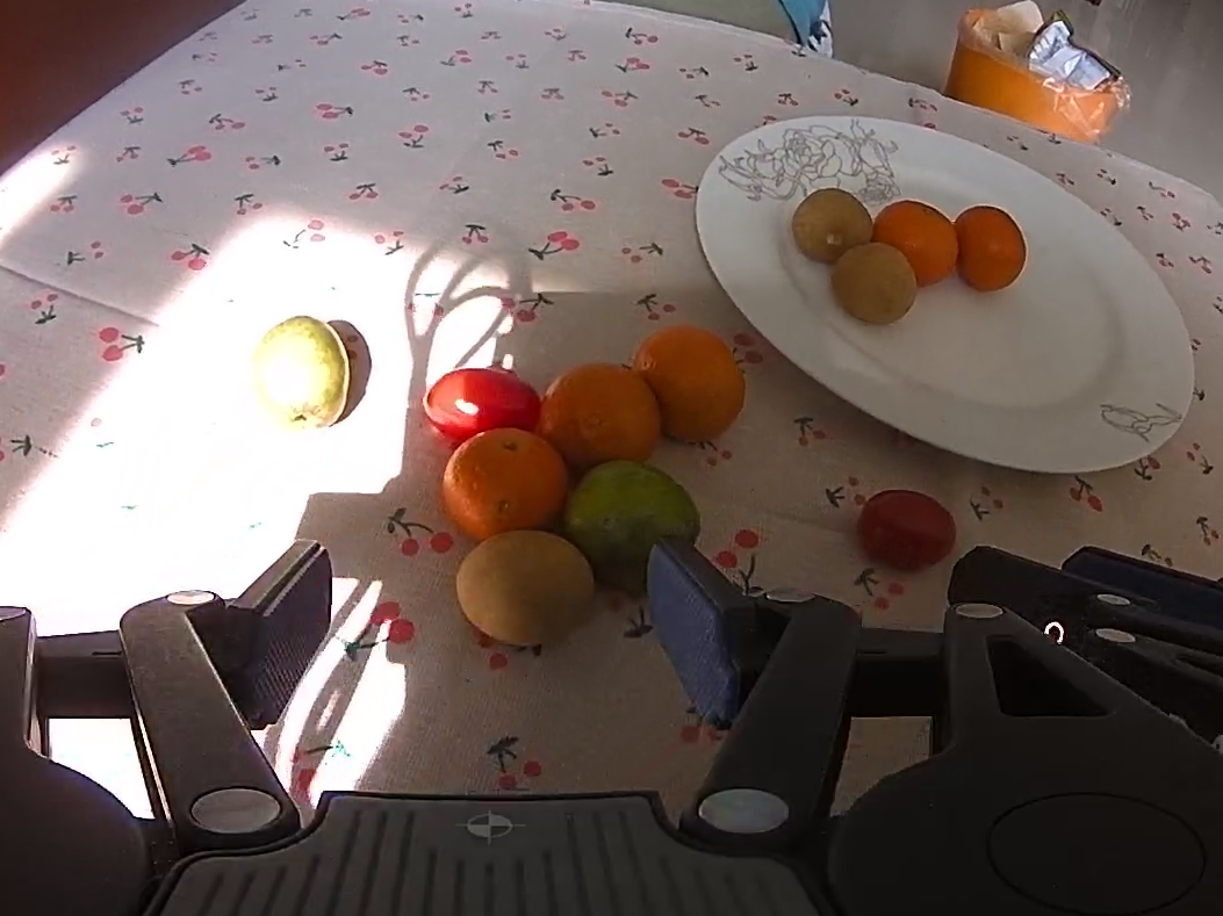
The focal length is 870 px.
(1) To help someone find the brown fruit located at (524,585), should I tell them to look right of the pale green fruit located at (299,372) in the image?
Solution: yes
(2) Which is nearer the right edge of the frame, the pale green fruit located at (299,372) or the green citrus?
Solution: the green citrus
